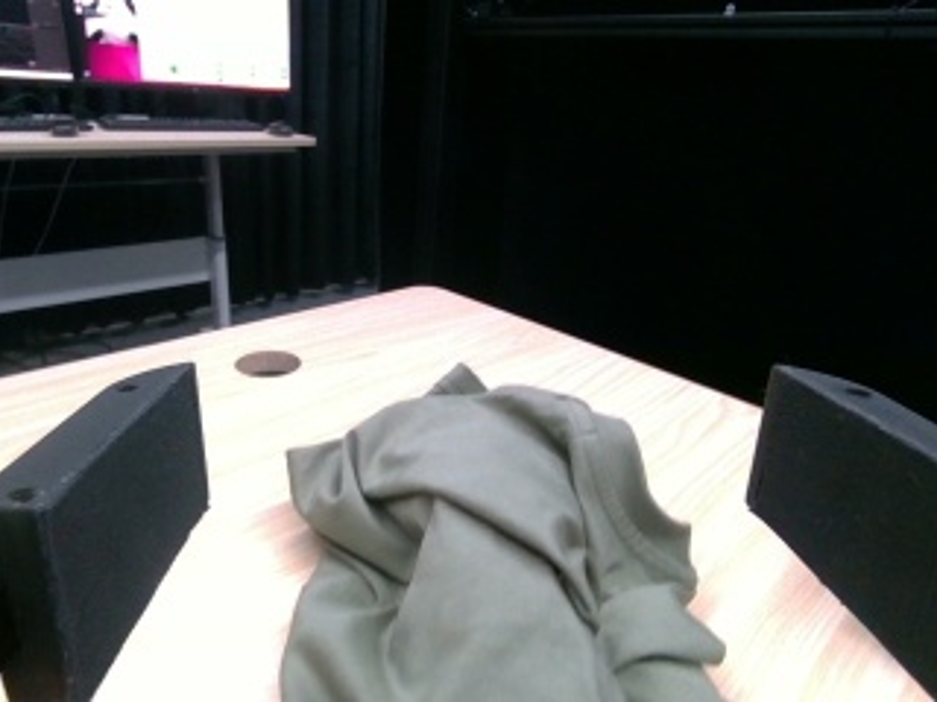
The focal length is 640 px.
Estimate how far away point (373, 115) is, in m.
2.676
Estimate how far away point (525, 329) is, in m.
0.594
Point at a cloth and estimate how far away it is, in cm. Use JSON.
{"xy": [490, 557], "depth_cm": 21.6}
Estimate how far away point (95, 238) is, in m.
2.034
